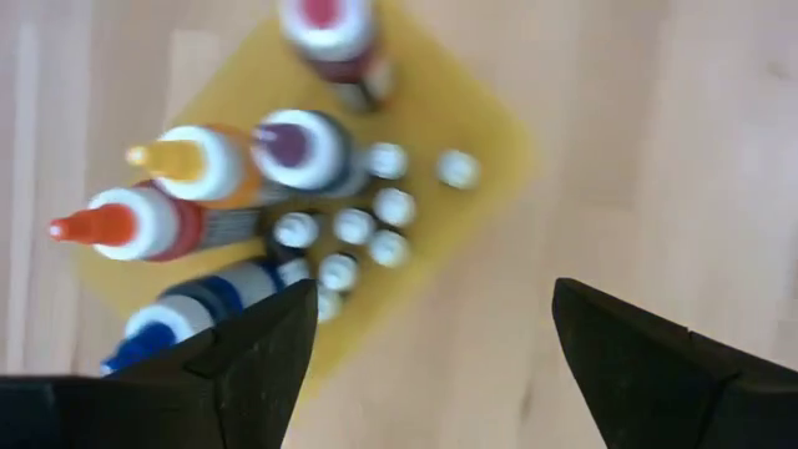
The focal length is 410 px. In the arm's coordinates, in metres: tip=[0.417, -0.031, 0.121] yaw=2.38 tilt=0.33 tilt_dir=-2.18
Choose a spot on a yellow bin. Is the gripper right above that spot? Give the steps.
Yellow bin: at (491, 131)
Going straight down, the gripper lands at: (432, 255)
Gap right in the image ≈ 0.033 m
Gap up in the image ≈ 0.070 m
Image right, in the arm's axes = (cos(yaw), sin(yaw)) = (cos(2.38), sin(2.38)) = (-0.724, 0.690)
Image up, in the arm's axes = (-sin(yaw), cos(yaw)) = (-0.690, -0.724)
Move = gap right · image right + gap up · image up = 0.033 · (-0.724, 0.690) + 0.070 · (-0.690, -0.724) = (-0.072, -0.028) m
Goal = tip + move = (0.417, -0.031) + (-0.072, -0.028) = (0.345, -0.059) m
Length of the move = √((-0.072)² + (-0.028)²) = 0.077 m
Lined up (within 0.02 m)? 0.077 ≥ 0.02, so no
